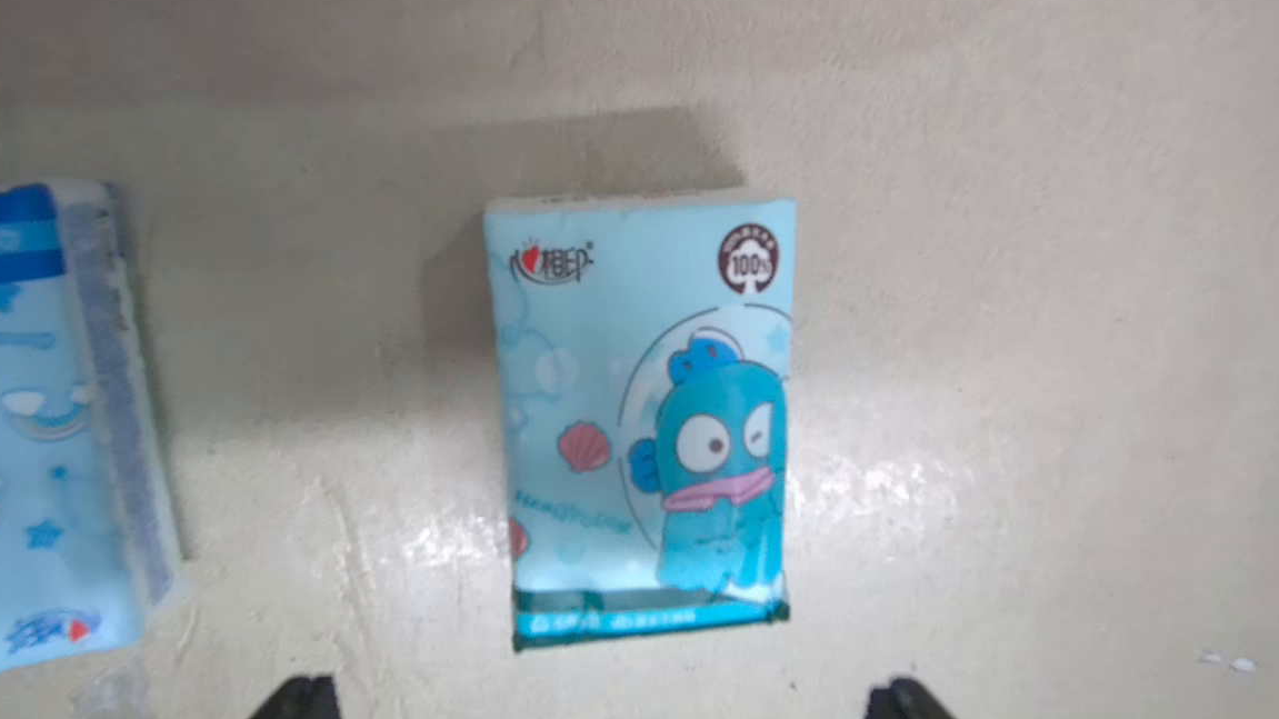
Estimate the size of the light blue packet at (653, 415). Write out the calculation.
Real size ≈ 6.9 cm
Endpoints: (638, 198), (669, 630)
Size in the image = √((669 − 638)² + (630 − 198)²) = 433 px
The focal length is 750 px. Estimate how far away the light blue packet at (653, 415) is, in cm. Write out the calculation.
Distance = focal length × real size / size in the image = 750 × 6.9 / 433 = 12.0 cm
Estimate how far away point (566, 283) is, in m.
0.118
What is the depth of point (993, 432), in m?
0.159
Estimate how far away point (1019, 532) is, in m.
0.164
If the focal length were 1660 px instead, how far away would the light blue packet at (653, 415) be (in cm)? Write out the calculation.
Distance = focal length × real size / size in the image = 1660 × 6.9 / 433 = 26.5 cm
